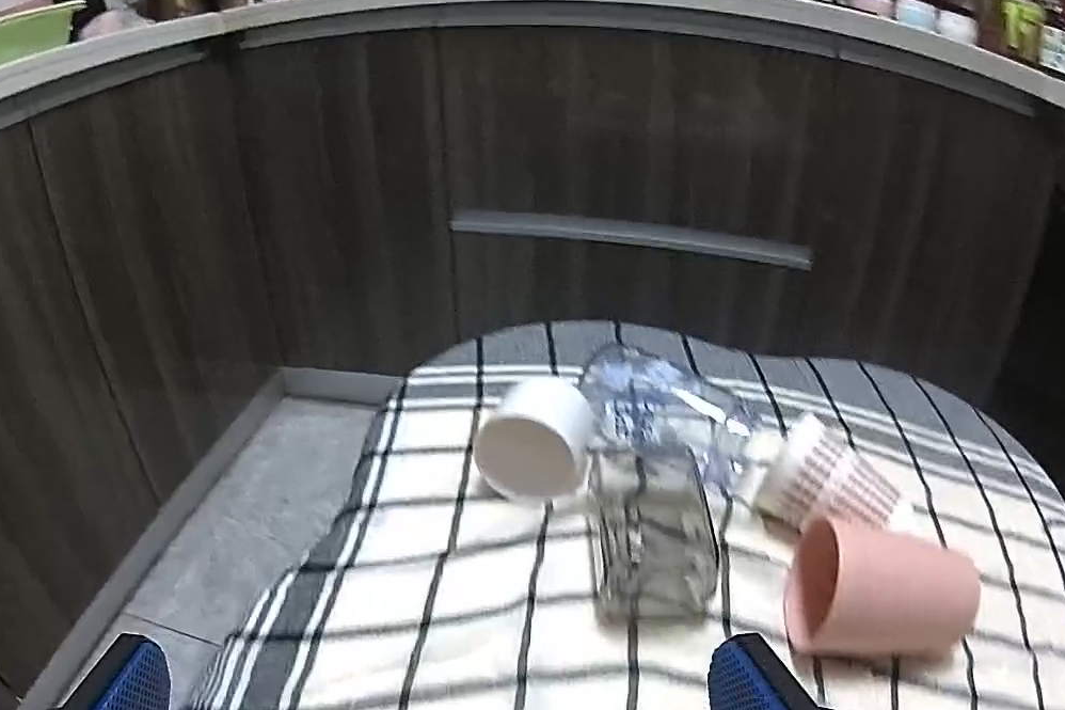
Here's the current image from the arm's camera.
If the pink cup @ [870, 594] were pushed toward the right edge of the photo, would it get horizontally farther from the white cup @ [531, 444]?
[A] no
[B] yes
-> B
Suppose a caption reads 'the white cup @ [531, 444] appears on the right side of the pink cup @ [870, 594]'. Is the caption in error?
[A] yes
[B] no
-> A
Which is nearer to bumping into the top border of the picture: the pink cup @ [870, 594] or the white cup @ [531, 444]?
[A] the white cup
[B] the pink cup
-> A
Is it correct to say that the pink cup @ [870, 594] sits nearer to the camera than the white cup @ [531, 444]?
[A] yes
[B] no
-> A
